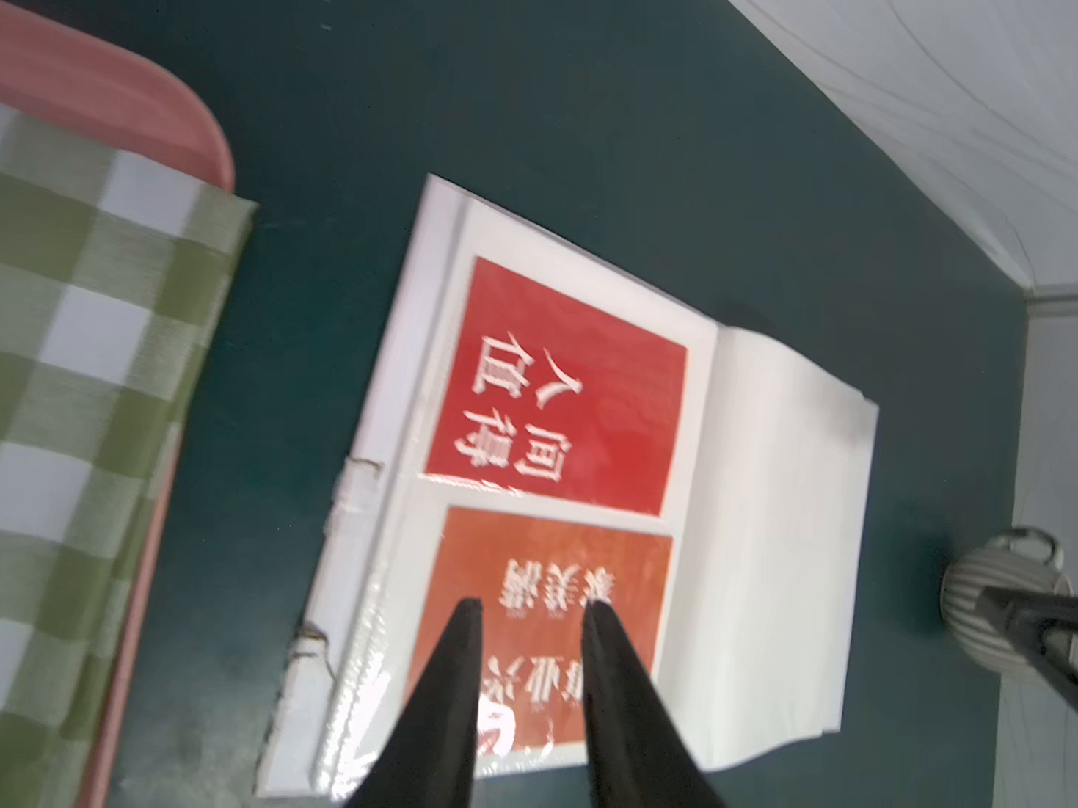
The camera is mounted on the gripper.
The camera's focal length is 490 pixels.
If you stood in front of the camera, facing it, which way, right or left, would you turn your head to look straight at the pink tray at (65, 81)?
right
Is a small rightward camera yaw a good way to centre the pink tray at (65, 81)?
no
